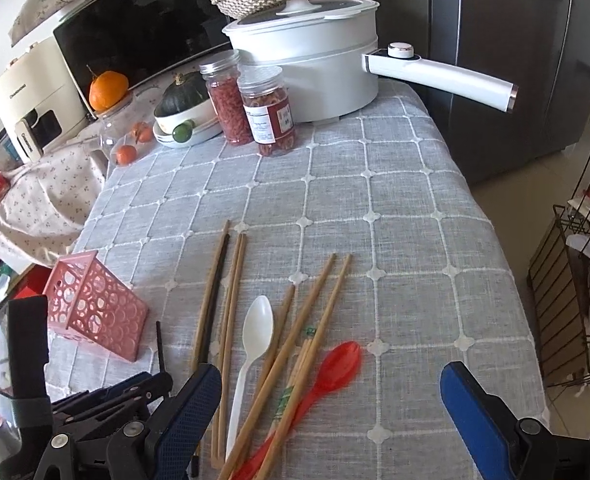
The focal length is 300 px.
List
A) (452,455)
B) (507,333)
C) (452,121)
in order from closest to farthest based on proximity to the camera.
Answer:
(452,455)
(507,333)
(452,121)

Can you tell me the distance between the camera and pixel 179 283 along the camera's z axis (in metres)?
0.31

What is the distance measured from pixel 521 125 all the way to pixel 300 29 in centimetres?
61.2

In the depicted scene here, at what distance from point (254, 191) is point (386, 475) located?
1.092 feet

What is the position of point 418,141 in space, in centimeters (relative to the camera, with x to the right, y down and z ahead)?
(16.2, -14.0, 36.8)

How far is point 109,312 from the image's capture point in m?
0.24

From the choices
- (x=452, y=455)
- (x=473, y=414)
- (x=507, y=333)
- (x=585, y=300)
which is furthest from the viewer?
(x=585, y=300)

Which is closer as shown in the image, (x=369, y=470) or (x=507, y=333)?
(x=369, y=470)

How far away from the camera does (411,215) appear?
29.6 centimetres

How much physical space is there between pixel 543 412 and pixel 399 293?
168 mm

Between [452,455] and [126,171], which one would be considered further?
[126,171]

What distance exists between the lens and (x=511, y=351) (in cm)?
18.3

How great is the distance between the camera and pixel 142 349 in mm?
268

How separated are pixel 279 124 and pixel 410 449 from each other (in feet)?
1.24

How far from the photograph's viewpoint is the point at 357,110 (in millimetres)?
442

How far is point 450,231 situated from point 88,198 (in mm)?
770

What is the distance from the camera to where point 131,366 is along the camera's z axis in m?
0.26

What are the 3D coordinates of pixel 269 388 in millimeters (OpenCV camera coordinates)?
(-22, 113, 210)

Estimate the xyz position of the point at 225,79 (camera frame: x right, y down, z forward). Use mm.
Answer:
(-101, -225, 366)

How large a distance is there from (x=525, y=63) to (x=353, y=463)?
0.75 meters

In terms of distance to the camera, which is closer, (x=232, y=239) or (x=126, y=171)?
(x=232, y=239)

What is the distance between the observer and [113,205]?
44.4 centimetres

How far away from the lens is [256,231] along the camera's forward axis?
0.33m
